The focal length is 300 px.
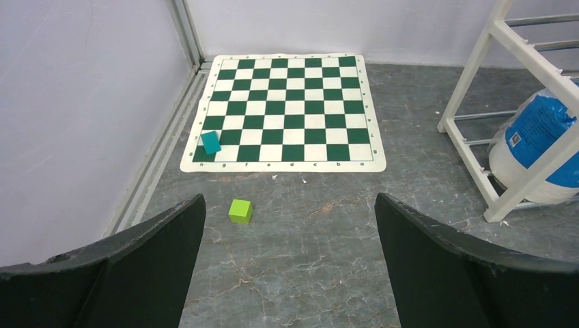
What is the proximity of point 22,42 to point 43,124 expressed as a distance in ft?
0.297

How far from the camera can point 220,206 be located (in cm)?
43.6

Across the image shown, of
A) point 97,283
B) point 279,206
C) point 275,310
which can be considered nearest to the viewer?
point 97,283

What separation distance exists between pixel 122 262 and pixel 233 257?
32.8cm

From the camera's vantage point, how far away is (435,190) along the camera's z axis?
43.8 centimetres

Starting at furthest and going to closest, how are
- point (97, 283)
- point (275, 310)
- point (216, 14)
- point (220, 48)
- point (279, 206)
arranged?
point (220, 48) → point (216, 14) → point (279, 206) → point (275, 310) → point (97, 283)

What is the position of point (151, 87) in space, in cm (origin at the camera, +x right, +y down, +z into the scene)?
(-27.1, -14.9, 55.9)

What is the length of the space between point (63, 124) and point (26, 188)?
0.294 feet

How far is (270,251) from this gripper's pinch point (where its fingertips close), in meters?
0.261

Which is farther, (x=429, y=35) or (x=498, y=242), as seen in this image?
(x=429, y=35)

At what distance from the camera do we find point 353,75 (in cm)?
61.6

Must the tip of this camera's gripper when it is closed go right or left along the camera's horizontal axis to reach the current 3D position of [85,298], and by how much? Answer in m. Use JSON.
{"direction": "left", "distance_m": 0.042}

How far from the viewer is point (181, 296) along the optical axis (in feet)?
0.379

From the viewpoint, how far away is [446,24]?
59.3cm

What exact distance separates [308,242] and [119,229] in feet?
0.962

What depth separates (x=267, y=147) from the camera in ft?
1.649

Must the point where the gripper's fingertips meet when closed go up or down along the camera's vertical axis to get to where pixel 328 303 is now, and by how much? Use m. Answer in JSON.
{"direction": "down", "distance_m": 0.145}

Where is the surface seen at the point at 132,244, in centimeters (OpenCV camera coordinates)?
(-4.7, 2.3, 8.5)

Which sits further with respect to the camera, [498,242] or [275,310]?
[498,242]

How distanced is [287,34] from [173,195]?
1.394 feet

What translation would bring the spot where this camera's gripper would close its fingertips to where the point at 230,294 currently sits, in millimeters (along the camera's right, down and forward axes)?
(-76, 139, 210)

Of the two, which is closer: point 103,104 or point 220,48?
point 103,104

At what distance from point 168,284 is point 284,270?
0.943 feet

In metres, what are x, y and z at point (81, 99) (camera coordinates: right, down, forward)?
(-0.293, -0.091, 0.403)

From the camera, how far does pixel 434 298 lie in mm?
89

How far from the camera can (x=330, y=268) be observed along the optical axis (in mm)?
374

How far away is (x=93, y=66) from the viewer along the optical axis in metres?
0.420
